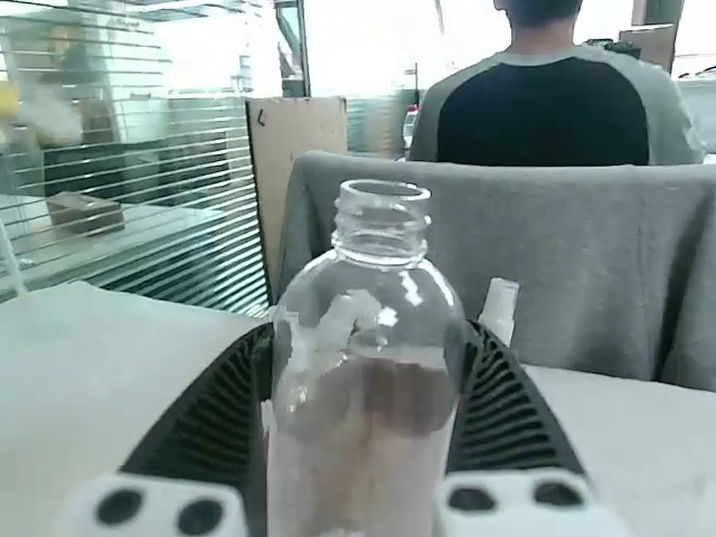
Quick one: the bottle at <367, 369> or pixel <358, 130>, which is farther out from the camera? pixel <358, 130>
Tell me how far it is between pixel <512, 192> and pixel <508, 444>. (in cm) 40.5 cm
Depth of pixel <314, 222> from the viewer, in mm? 591 mm
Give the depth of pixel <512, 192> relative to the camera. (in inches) 18.4 in
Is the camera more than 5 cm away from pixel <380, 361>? yes
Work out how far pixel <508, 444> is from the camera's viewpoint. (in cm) 9.0 cm
